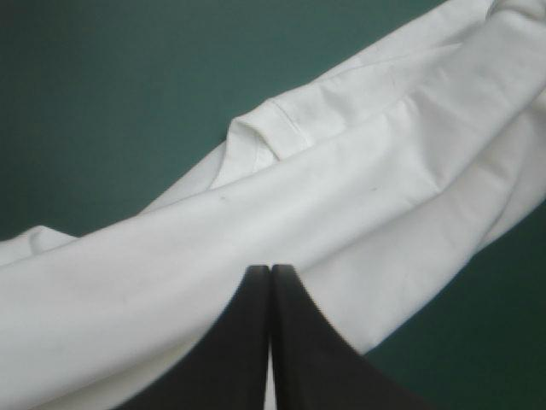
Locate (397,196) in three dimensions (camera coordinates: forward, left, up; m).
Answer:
(0.234, -0.071, -0.007)

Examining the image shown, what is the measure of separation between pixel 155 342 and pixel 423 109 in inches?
7.54

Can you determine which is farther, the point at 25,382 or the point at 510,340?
the point at 510,340

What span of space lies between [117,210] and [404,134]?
165 millimetres

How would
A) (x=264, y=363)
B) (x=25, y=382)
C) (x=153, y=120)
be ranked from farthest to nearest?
(x=153, y=120), (x=25, y=382), (x=264, y=363)

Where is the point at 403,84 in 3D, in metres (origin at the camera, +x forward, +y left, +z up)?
(0.259, -0.082, 0.060)

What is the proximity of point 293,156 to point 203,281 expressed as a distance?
0.080 metres

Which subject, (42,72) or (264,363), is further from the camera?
(42,72)

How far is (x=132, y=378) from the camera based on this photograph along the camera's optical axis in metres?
0.193

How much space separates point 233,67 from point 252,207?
0.085 m

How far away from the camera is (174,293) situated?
194 millimetres

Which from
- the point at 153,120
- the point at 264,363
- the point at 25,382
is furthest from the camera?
the point at 153,120

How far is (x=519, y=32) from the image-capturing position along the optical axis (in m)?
0.249

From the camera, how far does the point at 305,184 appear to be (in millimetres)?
223

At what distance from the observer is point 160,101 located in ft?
0.754

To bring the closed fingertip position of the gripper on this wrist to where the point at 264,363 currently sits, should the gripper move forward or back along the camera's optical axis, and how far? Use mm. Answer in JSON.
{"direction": "back", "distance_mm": 46}

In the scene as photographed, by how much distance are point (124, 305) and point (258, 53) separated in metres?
0.155

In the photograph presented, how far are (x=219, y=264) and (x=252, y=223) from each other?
1.03 inches

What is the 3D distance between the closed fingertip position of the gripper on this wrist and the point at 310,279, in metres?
0.112

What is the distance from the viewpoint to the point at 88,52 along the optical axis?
225 millimetres

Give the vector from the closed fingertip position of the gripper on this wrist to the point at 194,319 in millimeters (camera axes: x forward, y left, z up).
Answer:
(75, 36, -31)

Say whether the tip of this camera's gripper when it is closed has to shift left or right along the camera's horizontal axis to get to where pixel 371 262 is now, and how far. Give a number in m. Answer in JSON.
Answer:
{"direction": "right", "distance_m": 0.056}

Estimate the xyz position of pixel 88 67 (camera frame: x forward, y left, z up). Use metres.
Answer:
(0.224, 0.095, 0.061)

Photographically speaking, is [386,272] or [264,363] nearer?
[264,363]

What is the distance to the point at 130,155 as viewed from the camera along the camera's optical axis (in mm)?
222

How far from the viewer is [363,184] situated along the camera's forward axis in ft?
0.760

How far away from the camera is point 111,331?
18.2 centimetres
